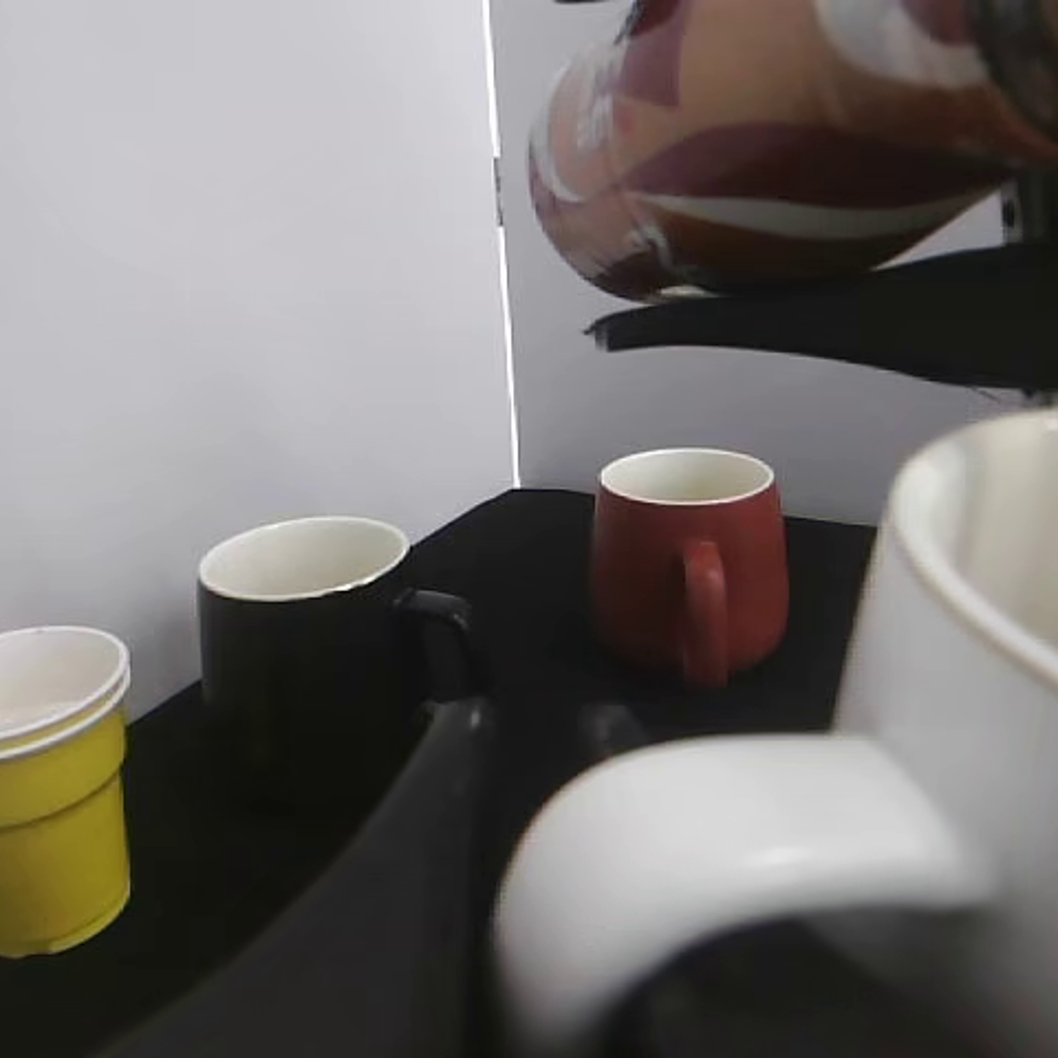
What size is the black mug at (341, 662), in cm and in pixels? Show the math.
Physical size ≈ 12.1 cm
Opposite edges: (333, 519), (349, 803)
Size in pixels = √((349 - 333)² + (803 - 519)²) = 284 px
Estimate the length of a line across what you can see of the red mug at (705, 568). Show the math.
Physical size ≈ 9.1 cm
Opposite edges: (591, 568), (785, 568)
Size in pixels = 785 - 591 = 194 px
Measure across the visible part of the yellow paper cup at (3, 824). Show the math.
Physical size ≈ 10.3 cm
Opposite edges: (3, 635), (3, 955)
Size in pixels = 955 - 635 = 320 px
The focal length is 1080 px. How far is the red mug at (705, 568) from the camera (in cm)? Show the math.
Distance = focal length · physical size / size in pixels = 1080 · 9.1 / 194 = 50.7 cm
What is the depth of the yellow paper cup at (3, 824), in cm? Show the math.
Distance = focal length · physical size / size in pixels = 1080 · 10.3 / 320 = 34.8 cm
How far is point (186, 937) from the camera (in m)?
0.35
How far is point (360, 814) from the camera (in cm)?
40.8
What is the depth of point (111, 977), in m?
0.34
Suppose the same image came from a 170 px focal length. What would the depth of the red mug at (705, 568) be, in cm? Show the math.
Distance = focal length · physical size / size in pixels = 170 · 9.1 / 194 = 8.0 cm
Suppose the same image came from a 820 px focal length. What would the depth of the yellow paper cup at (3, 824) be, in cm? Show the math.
Distance = focal length · physical size / size in pixels = 820 · 10.3 / 320 = 26.4 cm
